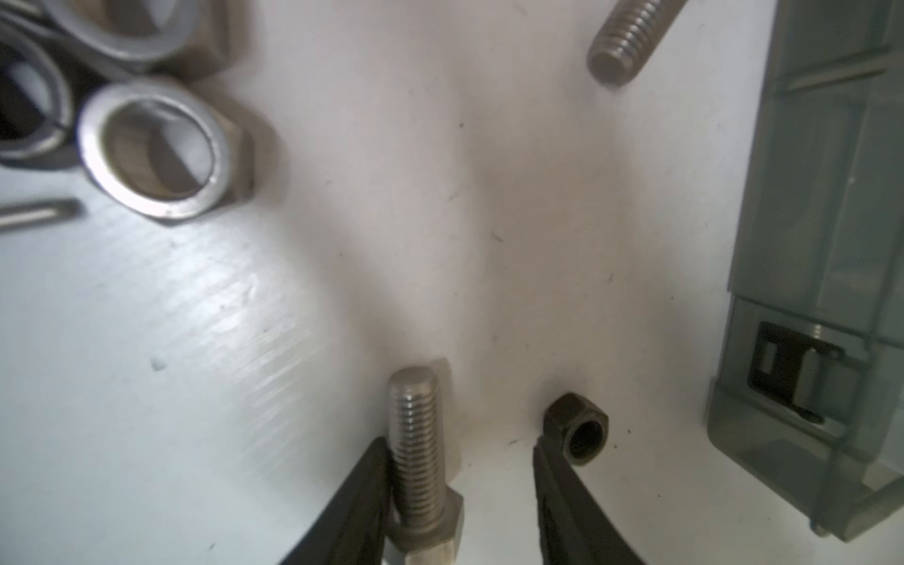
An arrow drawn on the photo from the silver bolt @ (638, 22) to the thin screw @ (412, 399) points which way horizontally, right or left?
left
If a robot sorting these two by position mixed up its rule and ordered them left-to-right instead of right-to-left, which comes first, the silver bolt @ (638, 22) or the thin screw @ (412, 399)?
the thin screw
